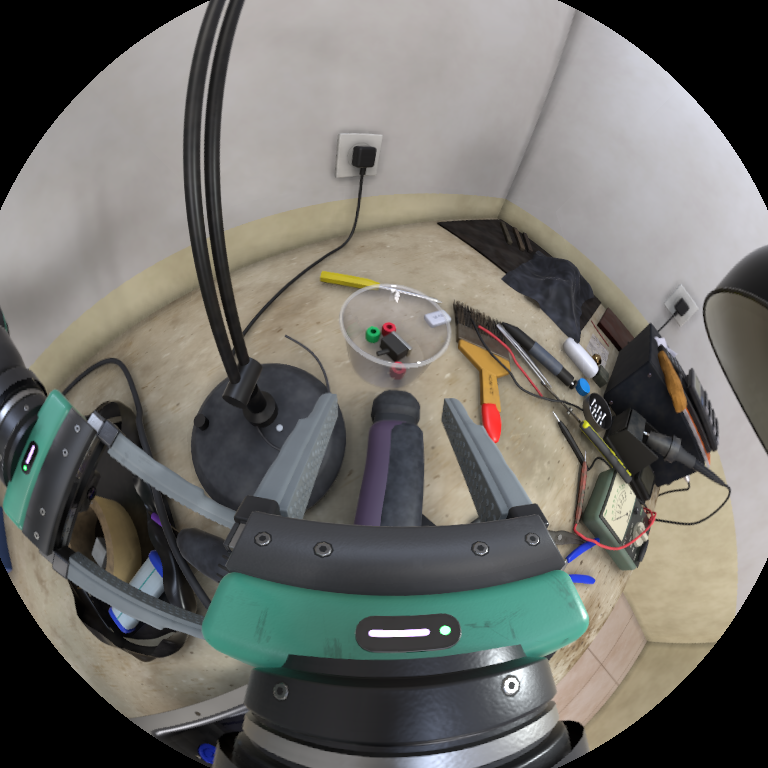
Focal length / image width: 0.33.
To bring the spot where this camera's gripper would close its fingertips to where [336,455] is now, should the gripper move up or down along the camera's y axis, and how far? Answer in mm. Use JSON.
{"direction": "down", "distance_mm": 49}

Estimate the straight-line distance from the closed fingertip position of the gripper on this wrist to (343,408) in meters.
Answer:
0.110

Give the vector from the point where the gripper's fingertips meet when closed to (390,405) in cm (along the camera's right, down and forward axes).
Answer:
(0.2, 0.4, 6.2)

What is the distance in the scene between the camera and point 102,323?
22.0cm

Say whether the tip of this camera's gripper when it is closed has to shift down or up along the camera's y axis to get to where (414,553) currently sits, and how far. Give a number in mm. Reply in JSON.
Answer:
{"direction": "down", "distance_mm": 23}

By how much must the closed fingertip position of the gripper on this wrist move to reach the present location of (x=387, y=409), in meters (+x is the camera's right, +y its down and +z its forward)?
(-0.001, 0.007, 0.062)

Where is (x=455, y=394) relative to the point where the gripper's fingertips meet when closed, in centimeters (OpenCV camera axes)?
(8.1, -0.3, 12.8)

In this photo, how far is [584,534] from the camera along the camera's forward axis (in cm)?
21.9

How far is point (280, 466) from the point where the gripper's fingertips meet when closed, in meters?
0.091

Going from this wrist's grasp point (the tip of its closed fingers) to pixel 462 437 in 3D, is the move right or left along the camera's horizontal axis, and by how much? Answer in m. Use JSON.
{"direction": "right", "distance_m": 0.035}

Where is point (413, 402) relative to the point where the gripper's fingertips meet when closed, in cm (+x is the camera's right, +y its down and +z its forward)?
(2.3, 0.2, 6.7)

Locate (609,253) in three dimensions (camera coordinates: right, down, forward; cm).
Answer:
(62.4, -36.1, 43.8)

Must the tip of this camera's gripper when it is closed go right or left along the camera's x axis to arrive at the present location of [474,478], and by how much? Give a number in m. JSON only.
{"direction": "right", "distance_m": 0.035}

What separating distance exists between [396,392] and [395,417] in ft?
0.091

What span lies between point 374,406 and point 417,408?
0.040 meters

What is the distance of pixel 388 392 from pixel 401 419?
1.24 inches

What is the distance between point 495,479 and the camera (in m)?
0.087

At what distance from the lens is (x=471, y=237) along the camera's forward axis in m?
0.521

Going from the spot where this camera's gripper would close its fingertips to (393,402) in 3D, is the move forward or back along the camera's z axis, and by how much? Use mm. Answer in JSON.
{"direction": "forward", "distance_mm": 64}

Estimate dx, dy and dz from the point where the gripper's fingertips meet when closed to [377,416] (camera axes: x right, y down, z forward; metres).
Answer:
(-0.010, 0.014, 0.063)
